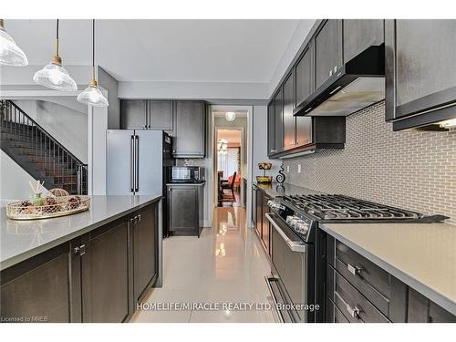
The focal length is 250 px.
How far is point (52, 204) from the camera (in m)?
1.53
